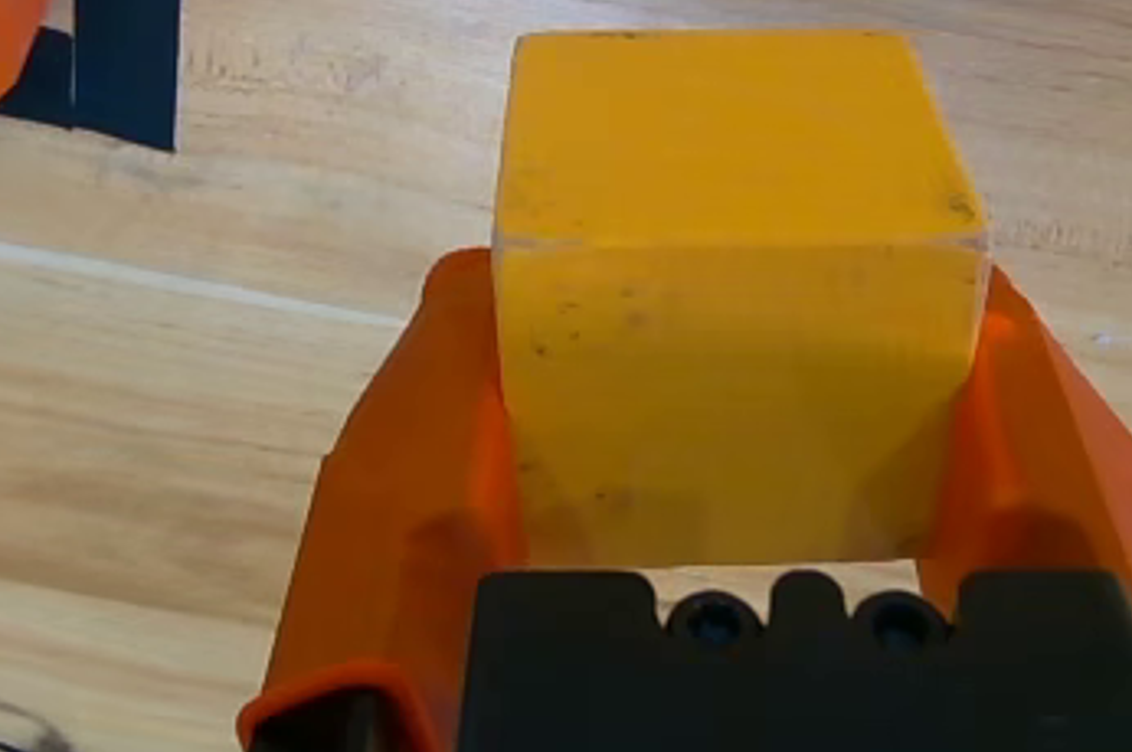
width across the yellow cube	4.4 centimeters
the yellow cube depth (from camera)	10.9 centimeters
